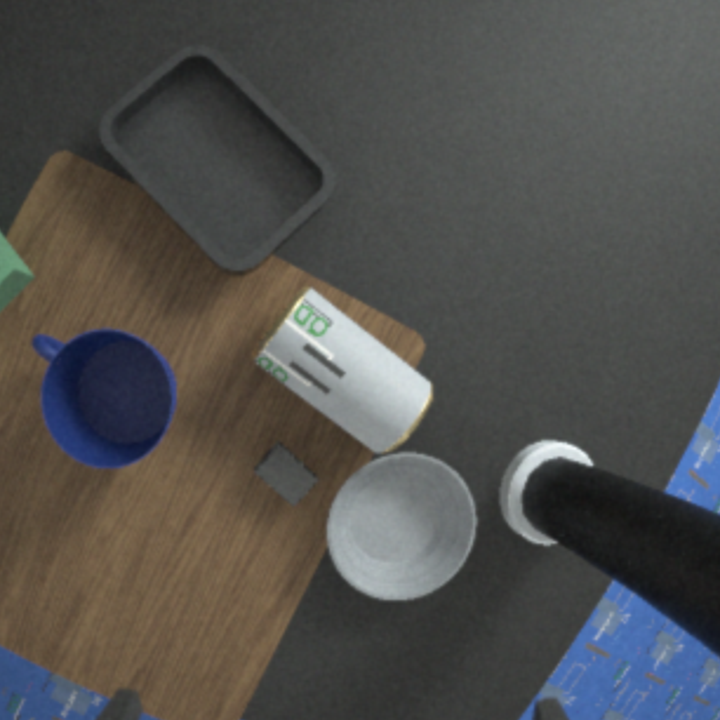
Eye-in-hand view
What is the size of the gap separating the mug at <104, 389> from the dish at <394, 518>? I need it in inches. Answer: 5
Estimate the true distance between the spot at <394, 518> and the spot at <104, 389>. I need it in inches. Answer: 10
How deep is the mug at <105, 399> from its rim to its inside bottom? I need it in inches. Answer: 3
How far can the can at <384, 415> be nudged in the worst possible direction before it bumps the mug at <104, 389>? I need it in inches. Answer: 2
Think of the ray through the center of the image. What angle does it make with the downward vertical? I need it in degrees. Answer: 11
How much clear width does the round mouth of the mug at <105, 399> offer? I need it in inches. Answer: 3
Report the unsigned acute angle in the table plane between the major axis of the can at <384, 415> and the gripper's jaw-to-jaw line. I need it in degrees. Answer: 37
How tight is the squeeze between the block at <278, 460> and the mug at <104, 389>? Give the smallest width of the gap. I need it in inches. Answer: 3
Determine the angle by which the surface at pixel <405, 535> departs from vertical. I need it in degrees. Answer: 90
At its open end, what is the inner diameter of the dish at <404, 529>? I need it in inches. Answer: 5
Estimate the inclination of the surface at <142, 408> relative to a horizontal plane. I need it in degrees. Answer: 0
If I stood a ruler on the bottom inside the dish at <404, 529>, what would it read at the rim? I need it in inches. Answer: 1
